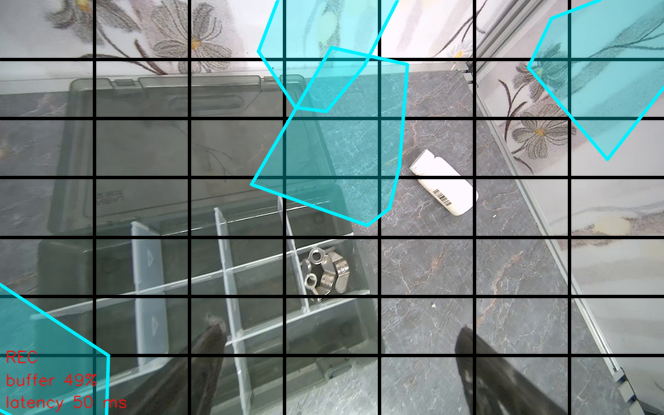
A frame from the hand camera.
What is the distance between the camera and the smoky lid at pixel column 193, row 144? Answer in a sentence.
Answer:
The smoky lid at pixel column 193, row 144 sits about 312 millimeters away.
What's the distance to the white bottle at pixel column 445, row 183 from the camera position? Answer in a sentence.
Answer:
The depth is 355 millimeters.
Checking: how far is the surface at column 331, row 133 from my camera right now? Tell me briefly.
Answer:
Roughly 377 millimeters from the viewpoint.
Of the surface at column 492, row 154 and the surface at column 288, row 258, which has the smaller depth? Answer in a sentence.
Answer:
I'd say the surface at column 288, row 258.
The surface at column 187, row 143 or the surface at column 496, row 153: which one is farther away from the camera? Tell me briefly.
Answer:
The surface at column 496, row 153, I'd say.
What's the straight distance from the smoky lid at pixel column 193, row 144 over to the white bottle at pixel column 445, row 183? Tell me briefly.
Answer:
Around 364 millimeters.
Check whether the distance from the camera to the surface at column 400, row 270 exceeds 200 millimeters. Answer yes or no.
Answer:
Yes
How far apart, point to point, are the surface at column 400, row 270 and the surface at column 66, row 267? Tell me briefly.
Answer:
Roughly 374 millimeters in a straight line.
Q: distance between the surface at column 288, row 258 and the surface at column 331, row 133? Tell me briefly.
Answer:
Around 198 millimeters, point to point.
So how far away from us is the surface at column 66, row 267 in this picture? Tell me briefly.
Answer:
Approximately 222 millimeters.
